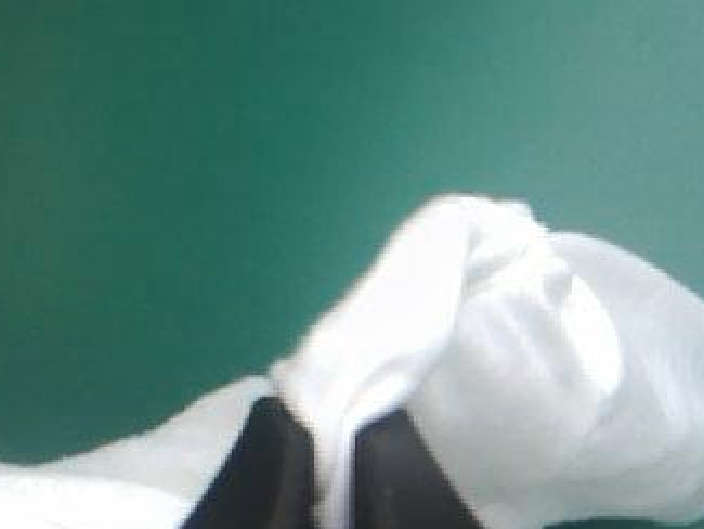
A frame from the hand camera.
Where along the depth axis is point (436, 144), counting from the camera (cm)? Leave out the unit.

43

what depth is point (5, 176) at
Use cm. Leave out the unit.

47

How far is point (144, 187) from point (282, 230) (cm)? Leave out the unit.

7

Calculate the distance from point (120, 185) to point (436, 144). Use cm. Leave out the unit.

14

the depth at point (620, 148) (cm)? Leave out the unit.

41

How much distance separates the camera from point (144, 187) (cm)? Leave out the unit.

45

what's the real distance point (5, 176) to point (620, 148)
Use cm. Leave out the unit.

26

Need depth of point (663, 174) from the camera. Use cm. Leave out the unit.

40

